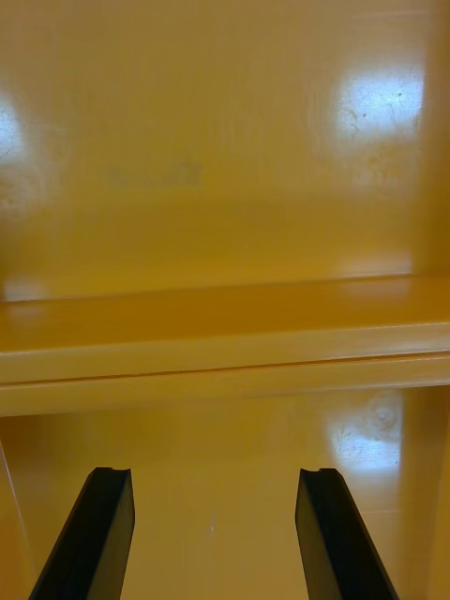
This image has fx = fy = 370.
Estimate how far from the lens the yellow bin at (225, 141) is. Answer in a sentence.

The camera's distance to the yellow bin at (225, 141) comes out to 19.5 cm.

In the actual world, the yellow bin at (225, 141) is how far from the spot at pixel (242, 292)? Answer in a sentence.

In the real scene, the yellow bin at (225, 141) and the spot at pixel (242, 292) are separated by 8.2 cm, point to point.

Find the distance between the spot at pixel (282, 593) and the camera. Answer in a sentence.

The z-distance from the camera to the spot at pixel (282, 593) is 29.0 cm.

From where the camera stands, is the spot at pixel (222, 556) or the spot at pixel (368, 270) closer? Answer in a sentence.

From the camera's viewpoint, the closer of the spot at pixel (222, 556) and the spot at pixel (368, 270) is the spot at pixel (368, 270).

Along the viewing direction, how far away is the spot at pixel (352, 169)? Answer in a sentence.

From where the picture was taken, the spot at pixel (352, 169) is about 20.2 cm away.

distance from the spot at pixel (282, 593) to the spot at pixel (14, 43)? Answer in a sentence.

Going straight from the spot at pixel (282, 593) to the spot at pixel (14, 43) covers 40.5 cm.

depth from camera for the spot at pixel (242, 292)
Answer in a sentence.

From the lens, the spot at pixel (242, 292) is about 21.1 cm away.

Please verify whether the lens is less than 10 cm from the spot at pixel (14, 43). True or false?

False.

